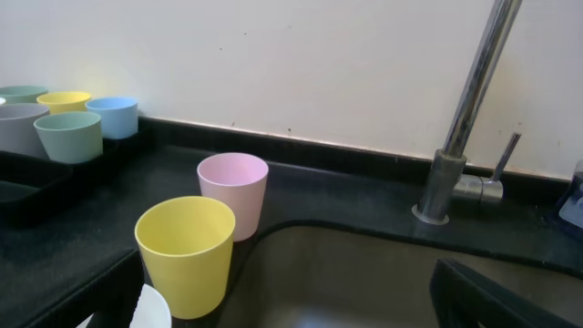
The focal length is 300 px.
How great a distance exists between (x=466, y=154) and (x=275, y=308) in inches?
15.01

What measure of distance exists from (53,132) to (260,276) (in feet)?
1.025

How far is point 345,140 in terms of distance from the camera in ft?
1.655

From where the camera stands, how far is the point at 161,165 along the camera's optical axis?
481mm

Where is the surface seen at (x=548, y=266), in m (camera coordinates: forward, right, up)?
(0.356, 0.311, -0.120)

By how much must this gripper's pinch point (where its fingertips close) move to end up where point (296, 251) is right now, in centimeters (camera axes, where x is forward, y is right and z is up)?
(27.1, 0.8, -7.4)

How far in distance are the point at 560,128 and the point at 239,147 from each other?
49.8 cm

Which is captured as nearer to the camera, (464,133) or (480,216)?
(464,133)

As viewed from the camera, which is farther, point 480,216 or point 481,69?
point 480,216

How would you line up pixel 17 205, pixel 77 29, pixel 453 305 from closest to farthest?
pixel 453 305 → pixel 17 205 → pixel 77 29

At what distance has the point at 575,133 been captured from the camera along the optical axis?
43.9 cm

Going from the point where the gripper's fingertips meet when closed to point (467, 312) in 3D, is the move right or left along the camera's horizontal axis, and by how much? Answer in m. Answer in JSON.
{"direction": "right", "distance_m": 0.046}

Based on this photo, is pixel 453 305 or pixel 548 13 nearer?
pixel 453 305

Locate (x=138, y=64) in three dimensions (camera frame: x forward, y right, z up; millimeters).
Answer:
(512, -262, 177)

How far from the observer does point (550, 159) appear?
0.459 meters

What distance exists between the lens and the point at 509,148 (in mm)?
359

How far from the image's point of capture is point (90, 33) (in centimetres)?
50.4

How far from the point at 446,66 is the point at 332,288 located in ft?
1.147

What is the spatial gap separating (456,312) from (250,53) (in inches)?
18.17

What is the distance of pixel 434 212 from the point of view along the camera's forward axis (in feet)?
1.311

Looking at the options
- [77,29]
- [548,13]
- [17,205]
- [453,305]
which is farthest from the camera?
[77,29]

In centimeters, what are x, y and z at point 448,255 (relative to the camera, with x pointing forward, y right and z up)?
(36.8, 19.7, -11.0)

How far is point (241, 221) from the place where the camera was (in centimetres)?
32.2

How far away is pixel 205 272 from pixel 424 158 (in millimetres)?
395

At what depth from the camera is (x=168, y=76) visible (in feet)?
1.680

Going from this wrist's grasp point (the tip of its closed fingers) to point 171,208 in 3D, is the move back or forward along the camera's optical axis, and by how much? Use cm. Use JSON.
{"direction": "forward", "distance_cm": 16.1}

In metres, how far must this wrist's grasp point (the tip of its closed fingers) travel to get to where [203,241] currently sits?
0.201
